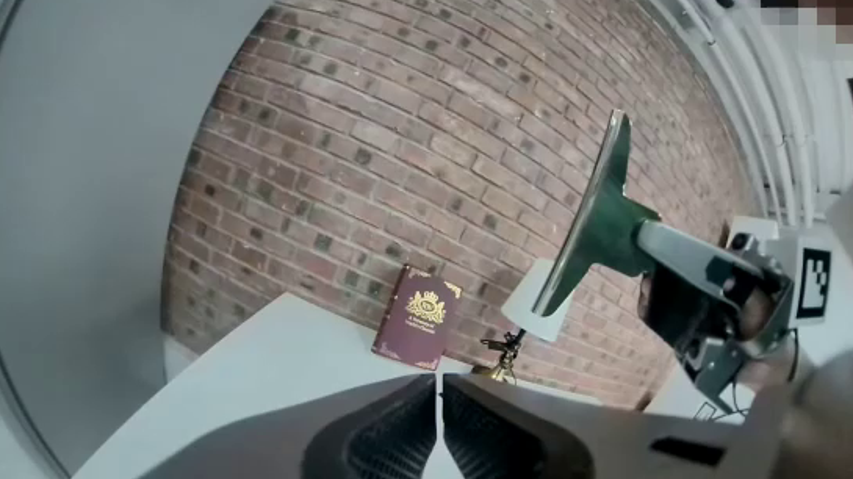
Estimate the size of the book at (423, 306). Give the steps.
True size ≈ 21.2 cm
Opposite edges: (403, 360), (435, 277)
Apparent size = √((435 - 403)² + (360 - 277)²) = 89 px
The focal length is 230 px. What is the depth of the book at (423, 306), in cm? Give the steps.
Depth = focal length × true size / apparent size = 230 × 21.2 / 89 = 54.8 cm
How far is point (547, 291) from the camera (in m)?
0.183
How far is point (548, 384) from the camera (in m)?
0.766
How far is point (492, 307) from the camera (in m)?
0.668
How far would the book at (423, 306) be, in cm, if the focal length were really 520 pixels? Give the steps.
Depth = focal length × true size / apparent size = 520 × 21.2 / 89 = 123.9 cm
